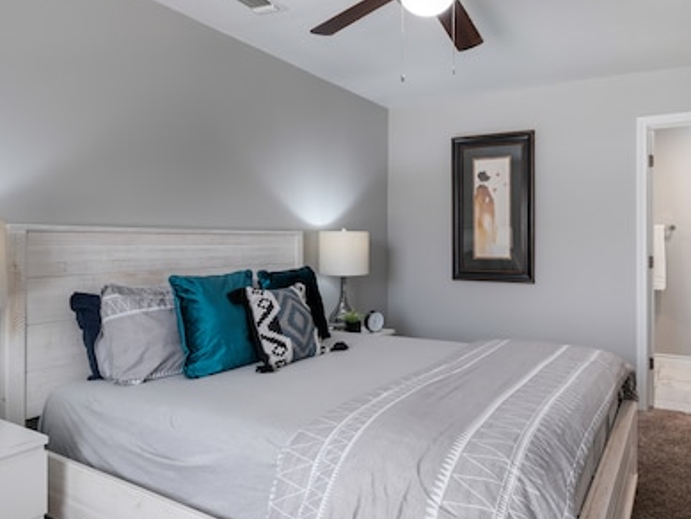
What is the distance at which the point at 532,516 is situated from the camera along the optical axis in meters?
1.17

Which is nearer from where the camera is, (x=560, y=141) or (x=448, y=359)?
(x=448, y=359)

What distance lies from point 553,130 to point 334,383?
2.81 m

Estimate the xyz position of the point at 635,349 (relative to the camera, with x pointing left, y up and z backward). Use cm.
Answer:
(-207, -64, -346)

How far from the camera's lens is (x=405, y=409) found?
1.58 metres

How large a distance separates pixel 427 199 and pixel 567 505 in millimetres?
3391

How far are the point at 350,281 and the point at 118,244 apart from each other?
1953 mm

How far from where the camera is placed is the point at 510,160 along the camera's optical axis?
396 centimetres

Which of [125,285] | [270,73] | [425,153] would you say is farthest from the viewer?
[425,153]

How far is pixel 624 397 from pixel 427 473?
1606mm

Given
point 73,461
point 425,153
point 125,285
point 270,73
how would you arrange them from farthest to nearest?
point 425,153, point 270,73, point 125,285, point 73,461

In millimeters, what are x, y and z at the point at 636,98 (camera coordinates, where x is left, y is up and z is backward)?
(-2103, 1160, -3420)

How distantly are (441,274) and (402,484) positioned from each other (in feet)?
10.4

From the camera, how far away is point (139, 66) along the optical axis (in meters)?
2.72

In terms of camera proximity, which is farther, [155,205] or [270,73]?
[270,73]

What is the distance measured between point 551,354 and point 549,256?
1.72m

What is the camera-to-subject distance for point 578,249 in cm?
370

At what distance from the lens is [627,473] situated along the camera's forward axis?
82.7 inches

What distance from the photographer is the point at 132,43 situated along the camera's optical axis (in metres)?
2.68

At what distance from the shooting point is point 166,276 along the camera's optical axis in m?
2.79

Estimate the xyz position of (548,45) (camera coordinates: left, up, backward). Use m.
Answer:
(-1.26, 1.33, -3.00)

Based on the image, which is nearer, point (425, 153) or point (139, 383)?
point (139, 383)

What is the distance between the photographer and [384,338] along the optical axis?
2.99 m
